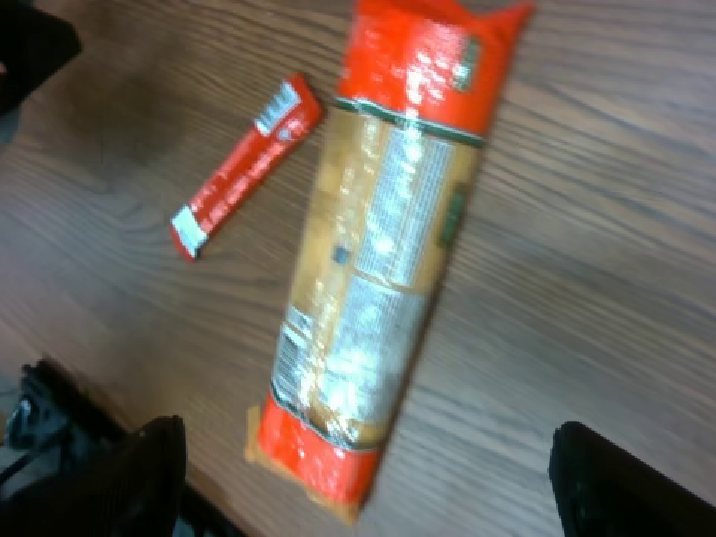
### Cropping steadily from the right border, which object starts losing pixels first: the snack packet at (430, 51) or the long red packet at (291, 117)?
the snack packet

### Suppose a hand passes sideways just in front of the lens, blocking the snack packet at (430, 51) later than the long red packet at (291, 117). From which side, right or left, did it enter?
left

